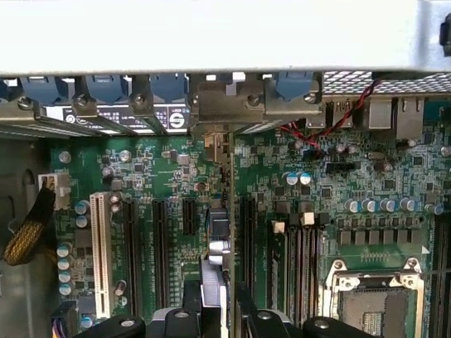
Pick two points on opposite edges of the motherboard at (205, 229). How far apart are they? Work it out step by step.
Physical size ~ 28.3 cm
Edge pixels: (55, 229), (450, 229)
Apparent size = 450 - 55 = 395 px
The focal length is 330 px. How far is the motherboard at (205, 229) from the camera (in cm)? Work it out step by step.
Distance from the camera = focal length * physical size / apparent size = 330 * 28.3 / 395 = 23.6 cm
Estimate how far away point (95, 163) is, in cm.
22.6
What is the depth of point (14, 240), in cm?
16.1
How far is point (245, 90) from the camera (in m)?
0.116
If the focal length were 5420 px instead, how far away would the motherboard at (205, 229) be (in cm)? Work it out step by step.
Distance from the camera = focal length * physical size / apparent size = 5420 * 28.3 / 395 = 388.3 cm
